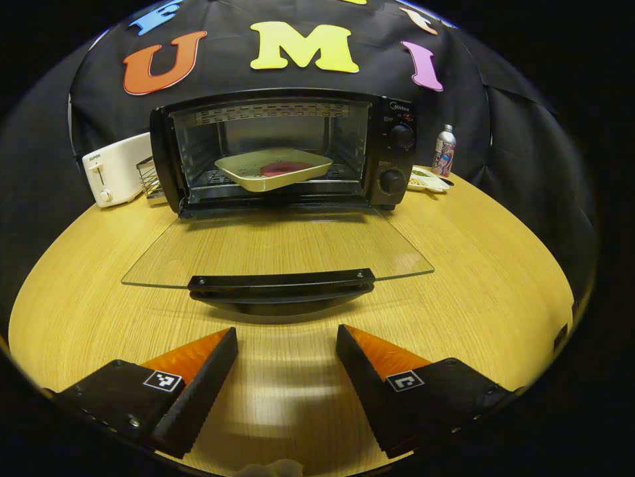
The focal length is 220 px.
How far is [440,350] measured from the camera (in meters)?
0.131

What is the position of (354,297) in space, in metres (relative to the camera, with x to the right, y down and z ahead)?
(0.028, 0.048, 0.148)

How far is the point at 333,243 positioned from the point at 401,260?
0.078 metres

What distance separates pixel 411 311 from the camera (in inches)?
6.49

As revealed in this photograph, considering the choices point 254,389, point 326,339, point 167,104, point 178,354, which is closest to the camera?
point 178,354

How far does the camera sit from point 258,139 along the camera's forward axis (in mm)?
389

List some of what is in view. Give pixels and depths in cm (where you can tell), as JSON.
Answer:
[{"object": "wire basket", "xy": [150, 179]}, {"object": "small bottle", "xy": [444, 150], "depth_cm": 45.5}, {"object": "electric oven", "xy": [280, 150], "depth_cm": 33.0}, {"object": "wooden table", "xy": [87, 291]}, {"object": "divided snack dish", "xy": [427, 181], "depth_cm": 41.1}]

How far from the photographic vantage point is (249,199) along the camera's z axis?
251 mm

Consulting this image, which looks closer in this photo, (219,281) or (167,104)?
(219,281)

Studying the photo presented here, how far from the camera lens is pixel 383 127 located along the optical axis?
0.679ft

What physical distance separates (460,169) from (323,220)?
756mm

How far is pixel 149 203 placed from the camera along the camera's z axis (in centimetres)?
29.0

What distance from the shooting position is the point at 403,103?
190 millimetres

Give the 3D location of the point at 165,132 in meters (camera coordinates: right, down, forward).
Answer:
(-0.172, -0.146, 0.171)

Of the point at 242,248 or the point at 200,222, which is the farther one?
the point at 200,222

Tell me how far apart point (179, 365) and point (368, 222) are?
0.865ft

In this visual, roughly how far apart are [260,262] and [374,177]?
0.177m

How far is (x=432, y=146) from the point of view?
63.4 cm
